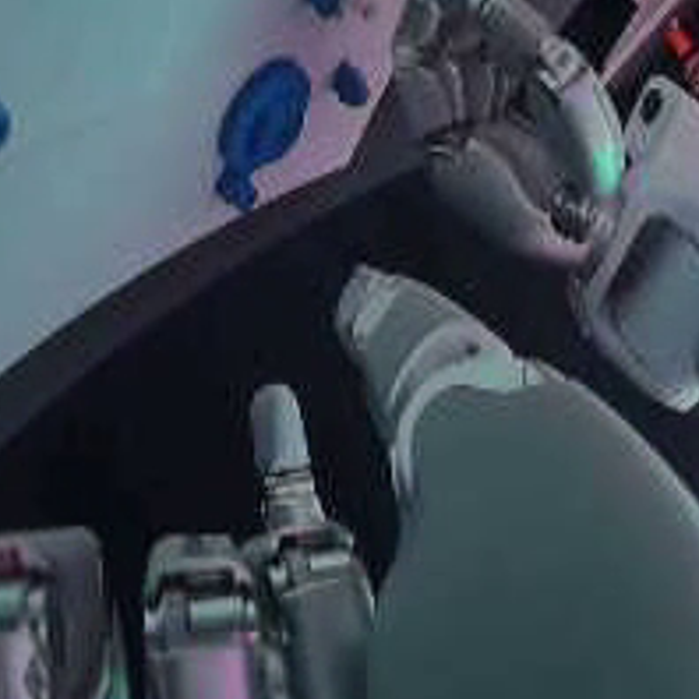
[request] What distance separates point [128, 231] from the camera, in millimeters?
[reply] approx. 251 mm
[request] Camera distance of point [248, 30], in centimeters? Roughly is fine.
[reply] approx. 22 cm
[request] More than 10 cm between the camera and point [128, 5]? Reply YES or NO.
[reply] YES
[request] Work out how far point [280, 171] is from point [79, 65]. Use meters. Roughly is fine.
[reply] approx. 0.20 m
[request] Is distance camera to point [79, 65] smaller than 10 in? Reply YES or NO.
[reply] YES
